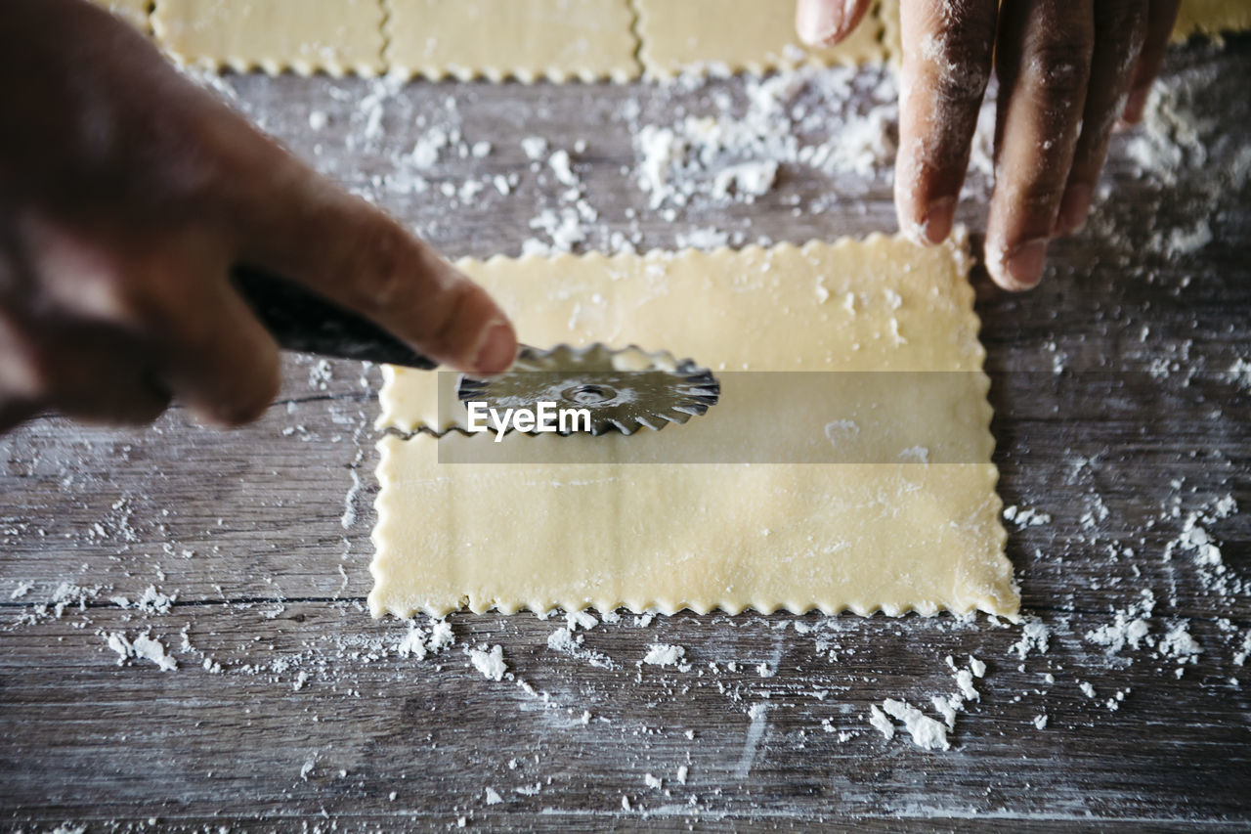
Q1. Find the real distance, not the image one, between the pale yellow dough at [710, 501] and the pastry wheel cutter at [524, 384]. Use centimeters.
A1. 5.2 centimetres

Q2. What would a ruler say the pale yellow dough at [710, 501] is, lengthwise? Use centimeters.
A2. 14.5 centimetres

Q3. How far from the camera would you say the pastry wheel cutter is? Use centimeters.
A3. 19.0 centimetres

